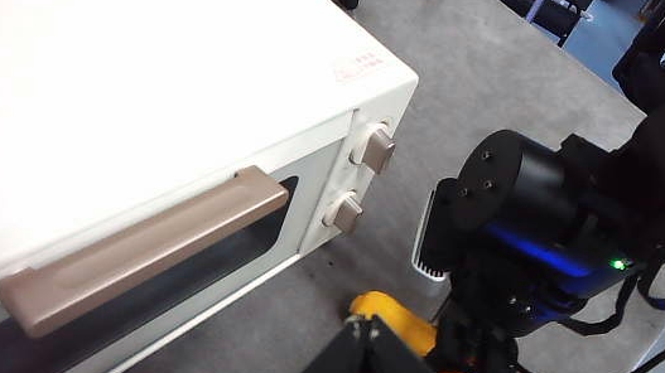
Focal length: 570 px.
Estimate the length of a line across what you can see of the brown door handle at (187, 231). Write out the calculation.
Actual size: about 13.4 cm
Edges: (10, 312), (284, 188)
Apparent size = sqrt((284 - 10)^2 + (312 - 188)^2) = 301 px
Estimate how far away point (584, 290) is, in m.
0.34
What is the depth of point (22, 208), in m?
0.24
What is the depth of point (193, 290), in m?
0.38
